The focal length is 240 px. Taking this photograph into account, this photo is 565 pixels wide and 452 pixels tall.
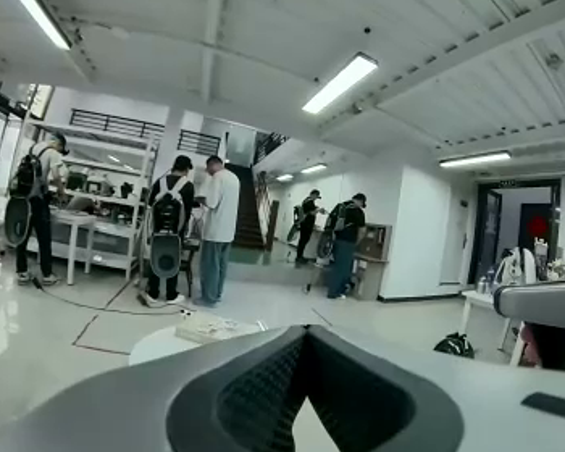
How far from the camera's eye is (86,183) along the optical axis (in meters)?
2.830

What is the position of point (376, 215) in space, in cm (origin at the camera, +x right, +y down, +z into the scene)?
(174.2, -18.4, 428.4)

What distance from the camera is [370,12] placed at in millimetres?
1484

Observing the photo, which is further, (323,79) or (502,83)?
(323,79)

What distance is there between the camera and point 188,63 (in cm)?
272.0

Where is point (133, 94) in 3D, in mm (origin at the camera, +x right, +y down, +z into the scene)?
(-2423, -2056, 3282)

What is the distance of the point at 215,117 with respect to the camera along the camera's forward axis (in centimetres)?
372.0

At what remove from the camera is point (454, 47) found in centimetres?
155.6

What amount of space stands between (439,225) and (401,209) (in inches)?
44.45

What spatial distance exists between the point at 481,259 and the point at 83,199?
8689 mm

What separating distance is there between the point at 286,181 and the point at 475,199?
4.738m

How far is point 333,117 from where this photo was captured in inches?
143.83

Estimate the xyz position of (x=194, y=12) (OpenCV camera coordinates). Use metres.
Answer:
(-0.879, -2.009, 1.777)

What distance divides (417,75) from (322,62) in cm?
103.7

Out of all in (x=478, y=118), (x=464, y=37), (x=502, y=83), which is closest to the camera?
(x=464, y=37)

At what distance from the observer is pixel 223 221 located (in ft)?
8.662

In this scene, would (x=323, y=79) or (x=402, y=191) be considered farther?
(x=402, y=191)

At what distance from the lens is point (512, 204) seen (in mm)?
5364

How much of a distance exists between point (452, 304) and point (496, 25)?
460.5 cm

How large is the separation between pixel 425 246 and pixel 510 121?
8.416 ft

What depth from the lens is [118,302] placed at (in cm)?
227.4

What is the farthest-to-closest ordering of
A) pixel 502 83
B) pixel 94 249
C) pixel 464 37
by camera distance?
pixel 94 249 > pixel 502 83 > pixel 464 37

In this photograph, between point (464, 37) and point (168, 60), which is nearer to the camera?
point (464, 37)
